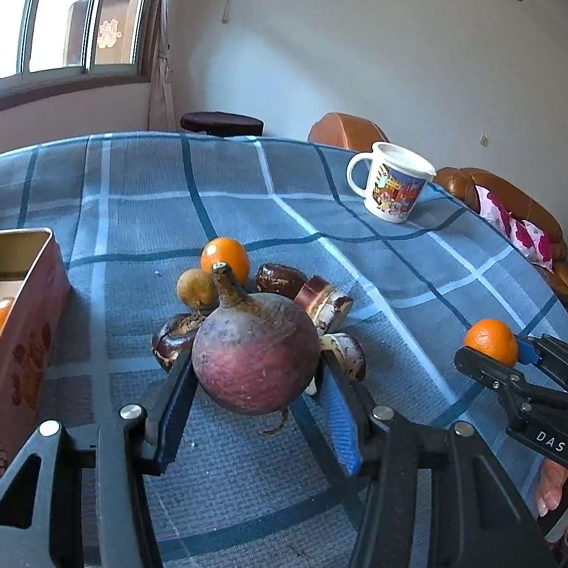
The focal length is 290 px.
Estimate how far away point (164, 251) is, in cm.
23.7
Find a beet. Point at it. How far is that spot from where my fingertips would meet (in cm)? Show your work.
Where the fingertips would meet: at (253, 357), depth ~ 13.1 cm
Beet: at (255, 353), depth ~ 9.0 cm
Forward = object depth - fingertip depth = 9.0 - 13.1 = -4.1 cm
Right of the fingertips ~ 0.1 cm
Down from the fingertips ~ -1.2 cm
Distance = sqrt(forward**2 + right**2 + down**2) = sqrt((-4.1)**2 + 0.1**2 + (-1.2)**2) = 4.3 cm
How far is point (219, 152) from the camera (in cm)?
35.4
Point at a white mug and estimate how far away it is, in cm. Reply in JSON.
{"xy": [398, 173], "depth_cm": 32.9}
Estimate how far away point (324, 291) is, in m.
0.18
